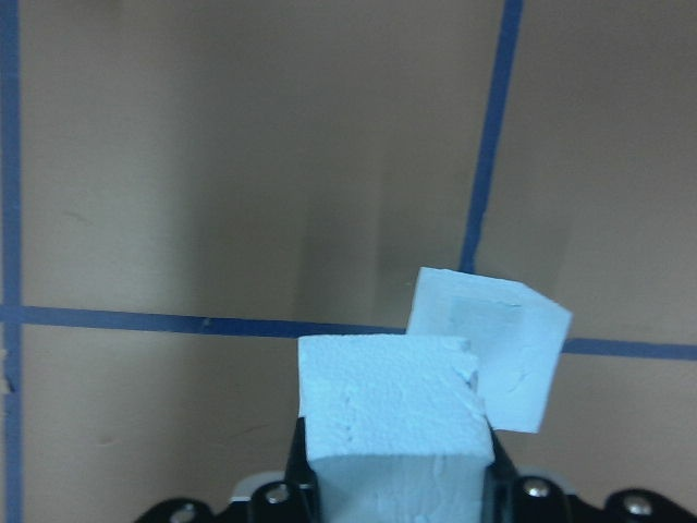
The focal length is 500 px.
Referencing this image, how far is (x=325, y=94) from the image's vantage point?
0.837ft

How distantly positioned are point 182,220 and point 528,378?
18.7 cm

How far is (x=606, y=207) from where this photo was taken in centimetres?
28.2

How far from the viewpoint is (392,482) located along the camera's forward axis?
4.85 inches

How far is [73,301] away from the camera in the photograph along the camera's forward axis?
26.4cm

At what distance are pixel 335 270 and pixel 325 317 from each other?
0.027m

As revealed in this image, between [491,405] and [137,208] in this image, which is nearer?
[491,405]

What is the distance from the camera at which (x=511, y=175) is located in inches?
10.75

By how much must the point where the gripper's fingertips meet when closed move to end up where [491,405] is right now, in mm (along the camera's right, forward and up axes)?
(52, 73, -8)

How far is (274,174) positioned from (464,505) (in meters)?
0.193

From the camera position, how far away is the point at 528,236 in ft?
0.923

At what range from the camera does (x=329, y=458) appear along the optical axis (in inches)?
4.97

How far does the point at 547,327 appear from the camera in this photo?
0.751ft

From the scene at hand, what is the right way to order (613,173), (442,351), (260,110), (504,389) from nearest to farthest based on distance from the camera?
(442,351), (504,389), (260,110), (613,173)

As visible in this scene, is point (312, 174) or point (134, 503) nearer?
point (312, 174)

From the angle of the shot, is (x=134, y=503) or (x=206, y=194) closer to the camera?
(x=206, y=194)

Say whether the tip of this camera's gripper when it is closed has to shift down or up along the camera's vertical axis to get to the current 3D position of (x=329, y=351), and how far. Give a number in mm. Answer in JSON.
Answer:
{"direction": "up", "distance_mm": 30}

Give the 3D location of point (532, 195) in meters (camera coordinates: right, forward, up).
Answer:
(0.099, 0.276, 0.037)

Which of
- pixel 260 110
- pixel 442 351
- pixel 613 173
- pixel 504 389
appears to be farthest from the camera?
pixel 613 173

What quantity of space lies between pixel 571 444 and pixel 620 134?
0.187 meters

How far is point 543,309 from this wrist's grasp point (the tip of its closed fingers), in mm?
107

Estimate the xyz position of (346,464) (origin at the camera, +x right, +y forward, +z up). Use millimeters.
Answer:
(-1, 127, -51)

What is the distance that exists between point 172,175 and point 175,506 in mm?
188

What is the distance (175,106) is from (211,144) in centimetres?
2.5

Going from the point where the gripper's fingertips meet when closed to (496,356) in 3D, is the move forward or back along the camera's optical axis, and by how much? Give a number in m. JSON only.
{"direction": "forward", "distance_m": 0.070}

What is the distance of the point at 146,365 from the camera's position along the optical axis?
276mm

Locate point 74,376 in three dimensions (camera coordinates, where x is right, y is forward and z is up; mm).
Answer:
(-150, 273, -61)
